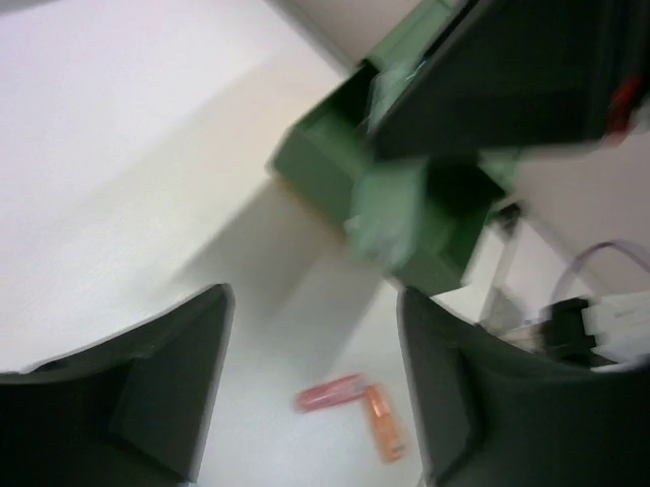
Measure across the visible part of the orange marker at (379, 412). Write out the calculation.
Actual size ≈ 8.2 cm
Edge pixels: (370, 387), (396, 459)
Size in the image = √((396 - 370)² + (459 - 387)²) = 77 px
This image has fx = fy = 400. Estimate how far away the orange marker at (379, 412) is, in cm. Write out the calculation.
Distance from the camera = focal length · actual size / size in the image = 400 · 8.2 / 77 = 42.6 cm
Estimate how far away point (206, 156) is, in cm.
48.5
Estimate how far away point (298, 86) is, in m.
0.61
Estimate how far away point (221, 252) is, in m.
0.45
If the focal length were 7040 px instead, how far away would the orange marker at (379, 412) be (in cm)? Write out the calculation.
Distance from the camera = focal length · actual size / size in the image = 7040 · 8.2 / 77 = 749.7 cm
